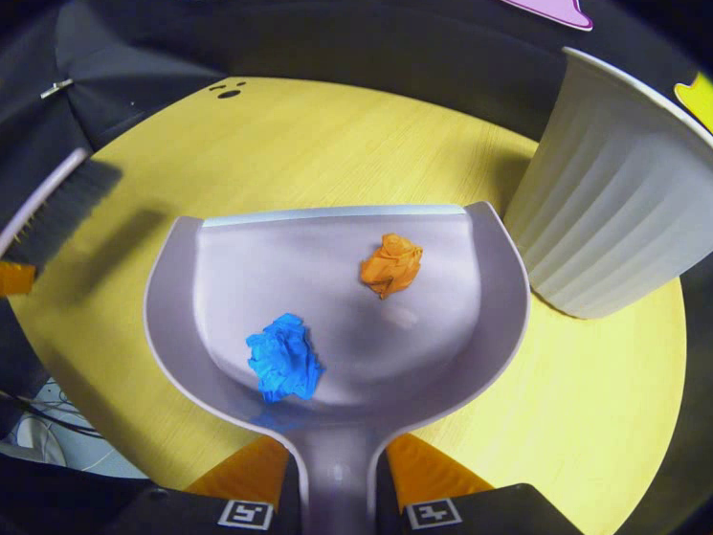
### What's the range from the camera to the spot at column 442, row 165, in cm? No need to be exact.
About 28 centimeters from the camera.

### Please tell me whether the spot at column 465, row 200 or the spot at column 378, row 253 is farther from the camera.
I think the spot at column 465, row 200.

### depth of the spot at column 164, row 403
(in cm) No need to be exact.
15 centimeters or so.

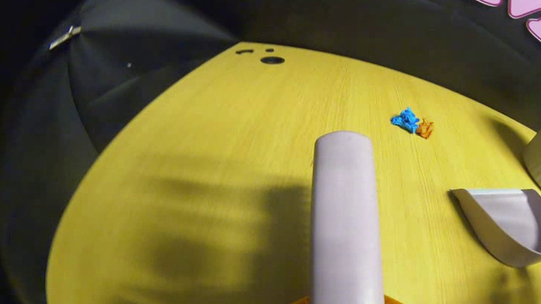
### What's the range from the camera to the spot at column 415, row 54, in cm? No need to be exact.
About 48 centimeters from the camera.

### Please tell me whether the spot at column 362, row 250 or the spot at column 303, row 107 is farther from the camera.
I think the spot at column 303, row 107.

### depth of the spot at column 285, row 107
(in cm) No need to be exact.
36 centimeters or so.

